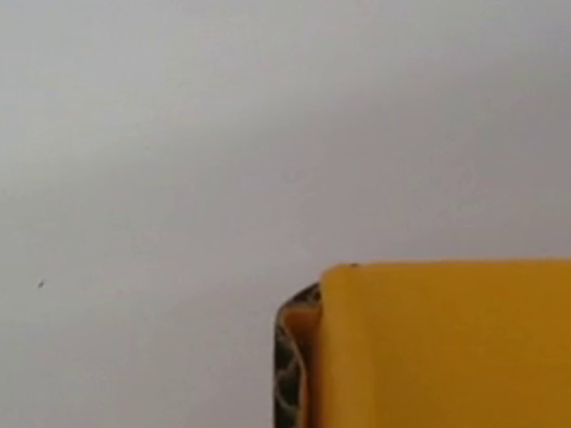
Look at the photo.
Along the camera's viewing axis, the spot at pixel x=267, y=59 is 22.5 cm out.
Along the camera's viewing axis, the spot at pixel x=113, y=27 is 23.6 cm out.
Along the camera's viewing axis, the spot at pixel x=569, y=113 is 20.9 cm out.
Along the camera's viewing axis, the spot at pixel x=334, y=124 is 20.9 cm out.
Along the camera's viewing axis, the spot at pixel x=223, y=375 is 16.5 cm out.
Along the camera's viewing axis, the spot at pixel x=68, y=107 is 21.6 cm out.
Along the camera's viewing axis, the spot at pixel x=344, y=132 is 20.7 cm out.
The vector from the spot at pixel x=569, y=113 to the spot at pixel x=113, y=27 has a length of 12.2 cm.
